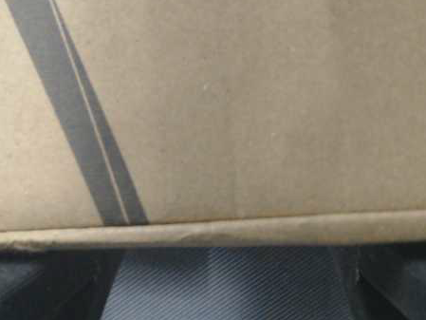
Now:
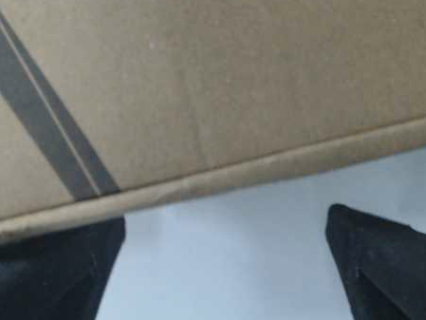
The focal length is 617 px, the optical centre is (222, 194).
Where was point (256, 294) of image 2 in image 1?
out of view
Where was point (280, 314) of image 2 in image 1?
out of view
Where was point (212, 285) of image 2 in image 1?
out of view
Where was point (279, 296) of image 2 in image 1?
out of view
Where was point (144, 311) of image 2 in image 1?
out of view
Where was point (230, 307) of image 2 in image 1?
out of view
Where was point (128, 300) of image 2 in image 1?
out of view
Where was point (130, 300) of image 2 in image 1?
out of view
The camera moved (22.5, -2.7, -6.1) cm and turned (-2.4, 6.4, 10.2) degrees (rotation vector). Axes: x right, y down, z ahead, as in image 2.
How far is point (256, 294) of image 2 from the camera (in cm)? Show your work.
Match in image 1: out of view, so can't triangulate
Estimated depth ≈ 25.9 cm
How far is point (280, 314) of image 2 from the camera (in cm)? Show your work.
Match in image 1: out of view, so can't triangulate
Estimated depth ≈ 26.1 cm
